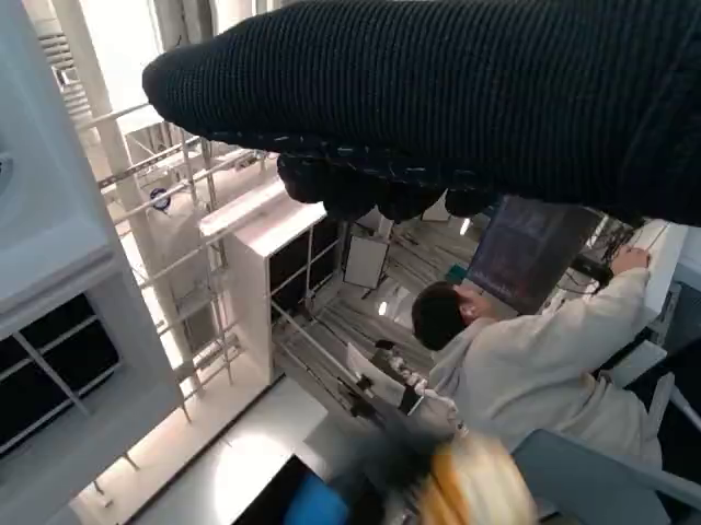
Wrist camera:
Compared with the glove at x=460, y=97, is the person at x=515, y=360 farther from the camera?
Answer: Yes.
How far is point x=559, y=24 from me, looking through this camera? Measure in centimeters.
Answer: 5.3
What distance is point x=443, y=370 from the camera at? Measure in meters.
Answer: 1.095
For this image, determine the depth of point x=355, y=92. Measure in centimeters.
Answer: 6.7
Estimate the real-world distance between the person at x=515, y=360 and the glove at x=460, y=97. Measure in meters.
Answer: 0.997
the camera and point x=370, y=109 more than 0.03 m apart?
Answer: Yes.
